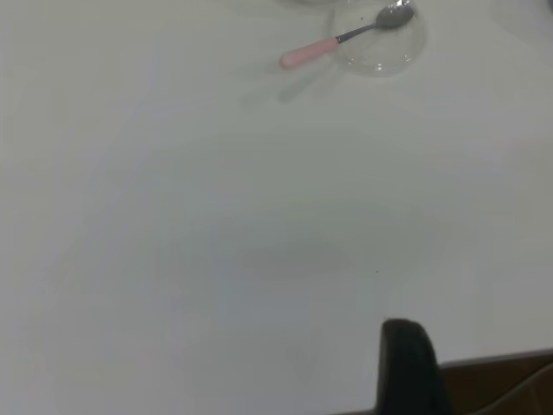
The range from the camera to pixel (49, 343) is 0.485 meters.
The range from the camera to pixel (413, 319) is 0.478 meters.
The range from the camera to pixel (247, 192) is 0.529 meters.
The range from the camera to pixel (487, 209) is 0.511 meters.
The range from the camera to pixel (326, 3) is 0.607 meters.
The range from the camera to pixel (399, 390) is 0.098 meters.
